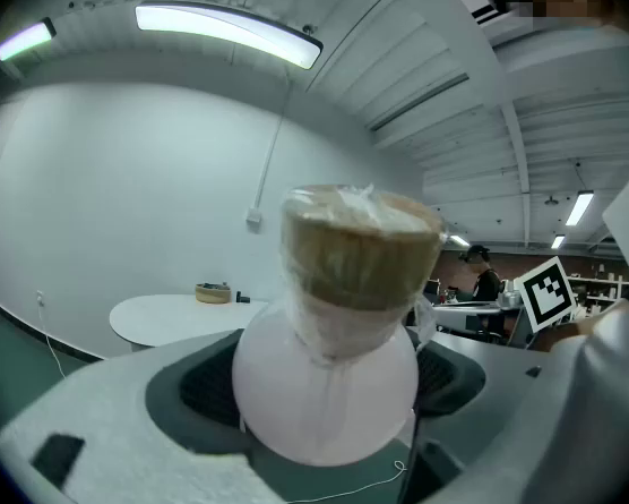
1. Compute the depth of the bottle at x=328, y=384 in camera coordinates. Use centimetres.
Roughly 6.0 cm.
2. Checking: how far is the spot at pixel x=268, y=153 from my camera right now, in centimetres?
Roughly 114.2 cm.
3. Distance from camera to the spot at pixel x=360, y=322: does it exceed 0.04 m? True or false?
True.
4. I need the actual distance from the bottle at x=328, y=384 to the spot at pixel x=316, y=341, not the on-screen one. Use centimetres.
Roughly 1.9 cm.
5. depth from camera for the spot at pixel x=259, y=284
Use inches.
Roughly 46.5 in.
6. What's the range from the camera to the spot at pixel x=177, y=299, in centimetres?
Roughly 85.8 cm.
